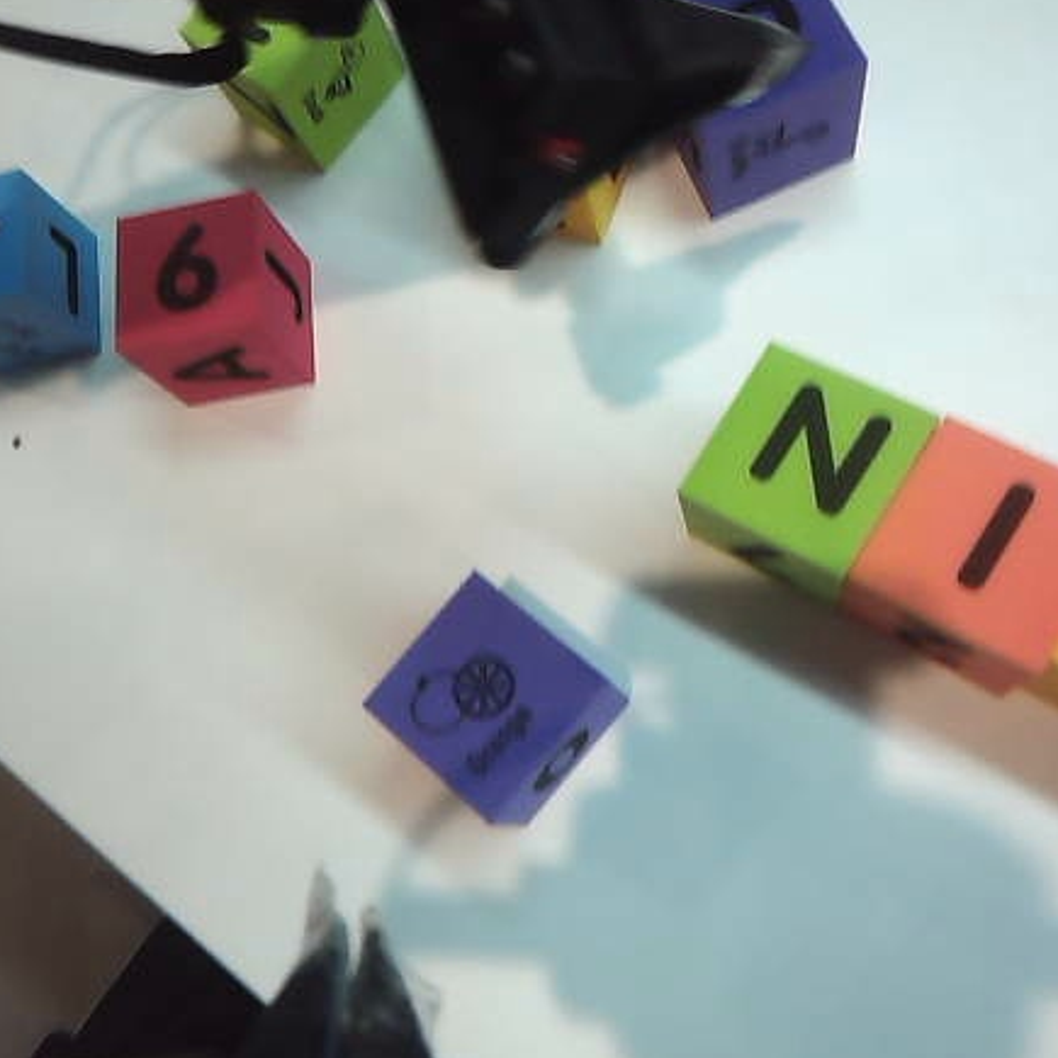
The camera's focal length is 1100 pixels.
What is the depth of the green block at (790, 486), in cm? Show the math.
Real size ≈ 5.9 cm
Endpoints: (749, 558), (853, 379)
Size in pixels = √((853 - 749)² + (558 - 379)²) = 207 px
Distance from the camera = focal length × real size / size in pixels = 1100 × 5.9 / 207 = 31.4 cm
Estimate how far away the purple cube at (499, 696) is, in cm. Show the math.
Real size ≈ 5.5 cm
Endpoints: (436, 772), (560, 625)
Size in pixels = √((560 - 436)² + (772 - 625)²) = 192 px
Distance from the camera = focal length × real size / size in pixels = 1100 × 5.5 / 192 = 31.5 cm
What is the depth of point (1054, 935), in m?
0.309
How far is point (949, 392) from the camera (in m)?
0.353
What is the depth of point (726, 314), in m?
0.380
